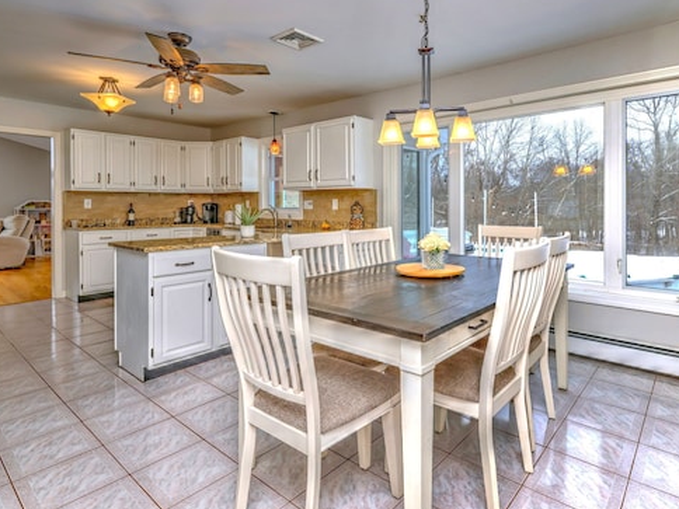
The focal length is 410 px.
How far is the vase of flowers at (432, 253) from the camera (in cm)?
223.6
